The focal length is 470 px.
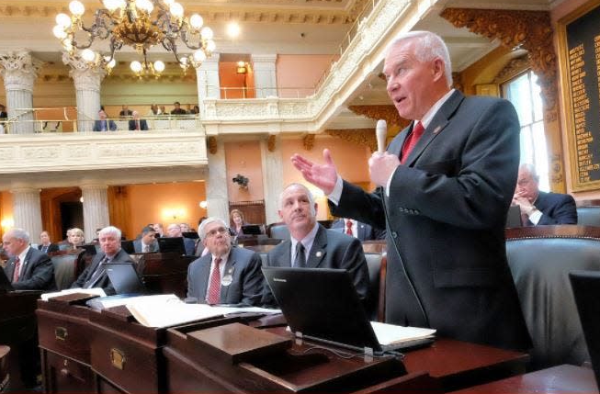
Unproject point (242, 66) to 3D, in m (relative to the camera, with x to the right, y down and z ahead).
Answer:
(-1.99, -4.49, 16.26)

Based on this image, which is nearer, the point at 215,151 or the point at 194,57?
the point at 194,57

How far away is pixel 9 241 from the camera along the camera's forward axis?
4.46 m

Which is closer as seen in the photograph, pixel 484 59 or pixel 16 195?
pixel 484 59

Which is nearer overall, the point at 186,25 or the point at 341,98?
the point at 186,25

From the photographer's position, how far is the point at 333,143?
14.4 meters

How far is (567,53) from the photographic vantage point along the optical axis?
5.33 m

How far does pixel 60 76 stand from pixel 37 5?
371 centimetres

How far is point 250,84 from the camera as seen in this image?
1639 cm

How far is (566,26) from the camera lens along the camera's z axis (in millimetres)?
5370

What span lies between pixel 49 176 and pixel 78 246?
593 centimetres

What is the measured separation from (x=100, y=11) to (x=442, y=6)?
14.4 feet

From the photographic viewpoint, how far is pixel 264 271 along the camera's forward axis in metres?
1.20

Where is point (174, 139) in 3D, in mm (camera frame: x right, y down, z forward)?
(-3315, -1525, 12459)

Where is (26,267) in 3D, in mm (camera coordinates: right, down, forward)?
(-2479, 641, 4298)

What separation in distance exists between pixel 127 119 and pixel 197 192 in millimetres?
5126

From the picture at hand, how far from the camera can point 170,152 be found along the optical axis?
12.4 m

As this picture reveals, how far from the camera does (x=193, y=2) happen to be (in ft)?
43.5

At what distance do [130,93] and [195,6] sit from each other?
180 inches

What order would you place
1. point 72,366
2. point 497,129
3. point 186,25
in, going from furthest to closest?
point 186,25
point 72,366
point 497,129

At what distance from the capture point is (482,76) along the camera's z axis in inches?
318

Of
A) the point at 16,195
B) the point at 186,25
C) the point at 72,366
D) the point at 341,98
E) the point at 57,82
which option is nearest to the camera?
the point at 72,366

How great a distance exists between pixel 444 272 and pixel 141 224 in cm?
1672
